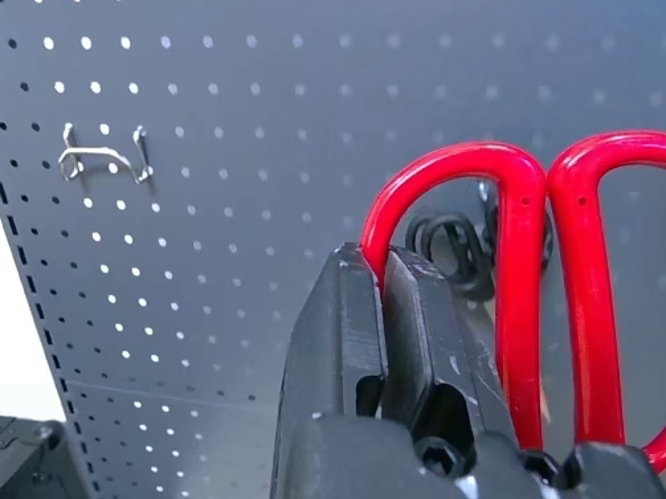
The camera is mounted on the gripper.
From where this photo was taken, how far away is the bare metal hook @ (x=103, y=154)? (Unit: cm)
That's 30.3 cm.
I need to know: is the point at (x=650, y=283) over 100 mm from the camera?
Yep
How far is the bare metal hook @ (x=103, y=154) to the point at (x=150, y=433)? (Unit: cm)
~23.1 cm
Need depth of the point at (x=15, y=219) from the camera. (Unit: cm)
34.4 cm from the camera.
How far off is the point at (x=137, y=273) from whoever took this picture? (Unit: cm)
34.3 cm.
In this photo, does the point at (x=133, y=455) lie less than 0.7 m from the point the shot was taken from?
Yep
